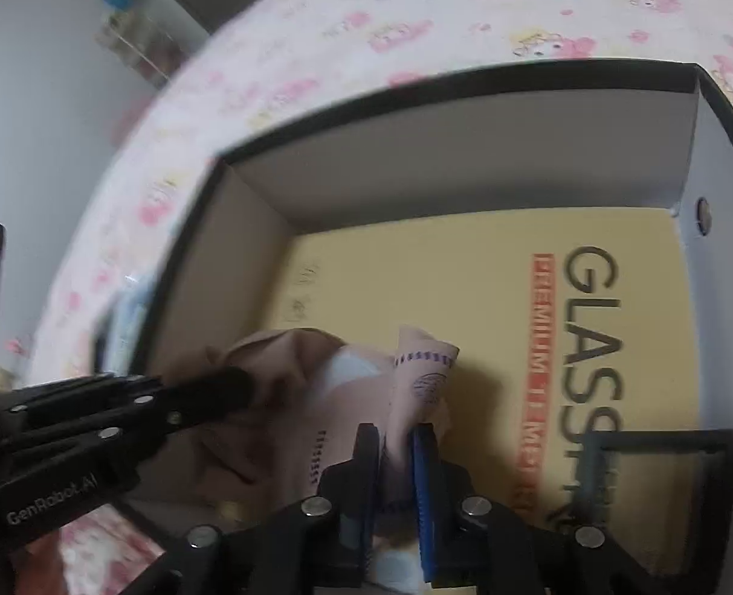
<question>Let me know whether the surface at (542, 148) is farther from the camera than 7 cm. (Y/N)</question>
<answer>Y.</answer>
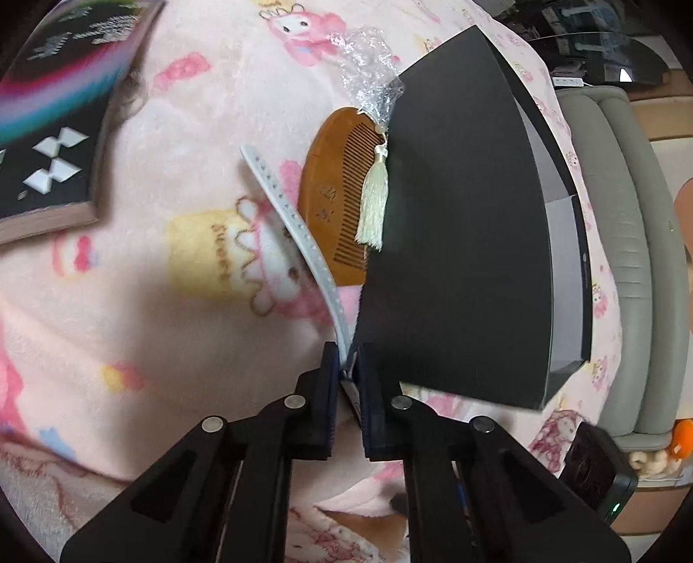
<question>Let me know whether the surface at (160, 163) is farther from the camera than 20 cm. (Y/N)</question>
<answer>N.</answer>
